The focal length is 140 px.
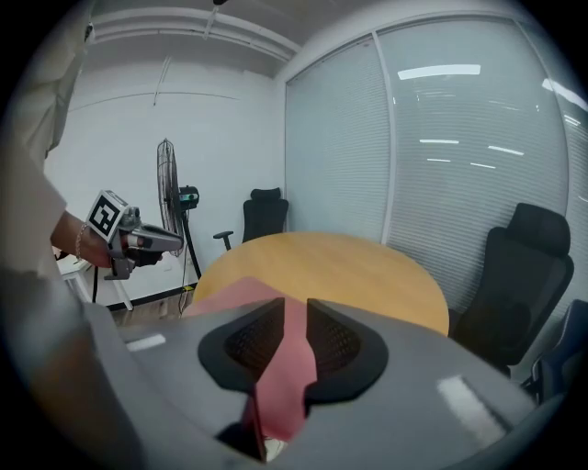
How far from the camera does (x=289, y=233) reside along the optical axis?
101.8 cm

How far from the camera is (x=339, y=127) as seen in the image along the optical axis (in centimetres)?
87.9

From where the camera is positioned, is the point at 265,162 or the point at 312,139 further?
the point at 265,162

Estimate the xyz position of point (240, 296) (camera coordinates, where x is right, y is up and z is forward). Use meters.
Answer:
(-0.176, -0.201, 0.394)

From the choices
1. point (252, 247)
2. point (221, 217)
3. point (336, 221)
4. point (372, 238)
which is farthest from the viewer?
point (221, 217)

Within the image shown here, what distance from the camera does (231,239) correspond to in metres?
1.571

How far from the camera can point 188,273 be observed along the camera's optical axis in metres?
1.311

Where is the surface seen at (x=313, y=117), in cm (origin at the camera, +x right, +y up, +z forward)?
(15.4, 102.0, 102.9)

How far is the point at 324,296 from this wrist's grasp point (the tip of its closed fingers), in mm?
347

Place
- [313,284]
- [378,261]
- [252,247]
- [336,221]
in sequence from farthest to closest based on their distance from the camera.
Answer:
[336,221] → [252,247] → [378,261] → [313,284]

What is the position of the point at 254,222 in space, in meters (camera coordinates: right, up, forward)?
(-0.471, 0.104, 1.501)

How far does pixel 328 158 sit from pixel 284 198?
27.80 inches

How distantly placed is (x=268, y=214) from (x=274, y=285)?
1120 millimetres

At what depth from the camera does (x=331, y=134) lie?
3.115 feet

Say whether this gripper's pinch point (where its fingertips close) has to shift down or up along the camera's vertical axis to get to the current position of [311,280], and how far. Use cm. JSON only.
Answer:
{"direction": "down", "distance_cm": 12.3}

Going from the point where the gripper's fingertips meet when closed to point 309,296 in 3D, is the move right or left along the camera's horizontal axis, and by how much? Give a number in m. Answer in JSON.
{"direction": "right", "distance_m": 0.046}

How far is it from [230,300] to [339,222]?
93.6cm

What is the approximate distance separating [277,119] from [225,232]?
1.416 m

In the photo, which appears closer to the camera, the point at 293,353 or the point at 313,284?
the point at 293,353

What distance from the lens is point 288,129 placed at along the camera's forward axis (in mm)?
1299

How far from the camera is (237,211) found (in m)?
1.529

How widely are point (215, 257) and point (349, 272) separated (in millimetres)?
1547

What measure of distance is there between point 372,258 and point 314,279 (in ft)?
1.151

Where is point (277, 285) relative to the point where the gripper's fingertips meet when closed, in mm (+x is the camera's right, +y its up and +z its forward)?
(-60, -133, 350)

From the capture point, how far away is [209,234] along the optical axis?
1.407m

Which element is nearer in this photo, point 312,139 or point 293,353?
point 293,353

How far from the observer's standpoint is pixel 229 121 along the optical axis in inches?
46.03
